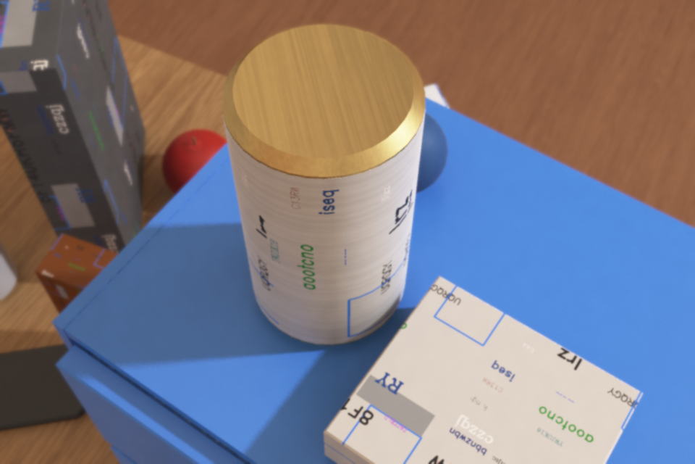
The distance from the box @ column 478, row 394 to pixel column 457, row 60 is 165.0 cm.
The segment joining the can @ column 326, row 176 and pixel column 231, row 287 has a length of 13.0 cm.
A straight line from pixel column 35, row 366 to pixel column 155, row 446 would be 47.6 cm long.
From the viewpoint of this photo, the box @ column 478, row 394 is 31.8 cm away.
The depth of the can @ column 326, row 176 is 25.8 cm.
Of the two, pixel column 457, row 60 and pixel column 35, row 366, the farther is pixel column 457, row 60.
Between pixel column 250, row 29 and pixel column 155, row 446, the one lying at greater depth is pixel column 250, row 29.
